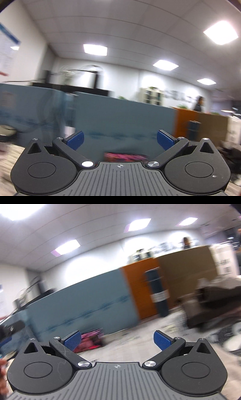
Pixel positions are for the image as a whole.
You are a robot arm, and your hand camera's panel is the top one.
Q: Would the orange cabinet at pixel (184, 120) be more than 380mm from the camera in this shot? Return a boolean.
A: True
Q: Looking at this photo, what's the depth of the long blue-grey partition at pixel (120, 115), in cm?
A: Approx. 40.8cm.
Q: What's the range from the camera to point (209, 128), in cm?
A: Approx. 58.0cm.
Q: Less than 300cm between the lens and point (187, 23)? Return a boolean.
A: True
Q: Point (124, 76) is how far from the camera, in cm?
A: Approx. 407.3cm.
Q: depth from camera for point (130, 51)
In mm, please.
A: Approx. 2973mm.
